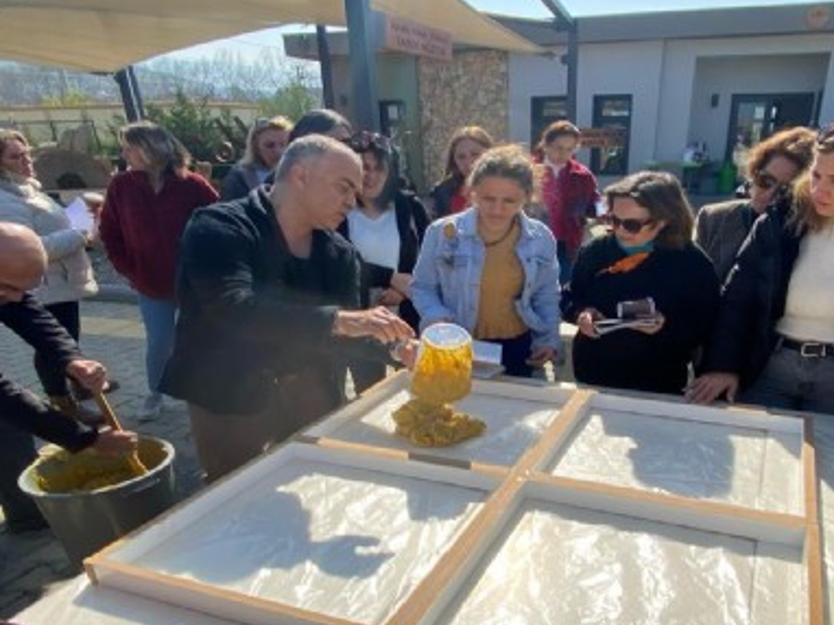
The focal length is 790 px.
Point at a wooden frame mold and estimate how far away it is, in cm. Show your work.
Location: (501, 516)
Edge pixels: (94, 556), (821, 575)
Size in pixels = √((821 − 94)² + (575 − 556)²) = 727 px
Real size ≈ 117.0 cm
Distance = focal length × real size / size in pixels = 790 × 117.0 / 727 = 127.1 cm
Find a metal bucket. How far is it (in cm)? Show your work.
Location: (99, 503)
Edge pixels: (38, 508), (173, 479)
Size in pixels = √((173 − 38)² + (508 − 479)²) = 138 px
Real size ≈ 29.7 cm
Distance = focal length × real size / size in pixels = 790 × 29.7 / 138 = 170.0 cm
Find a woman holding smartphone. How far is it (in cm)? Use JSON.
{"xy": [826, 293], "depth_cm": 177.8}
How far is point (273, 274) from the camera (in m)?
1.79
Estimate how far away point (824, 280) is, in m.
1.78
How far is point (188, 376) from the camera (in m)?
1.87
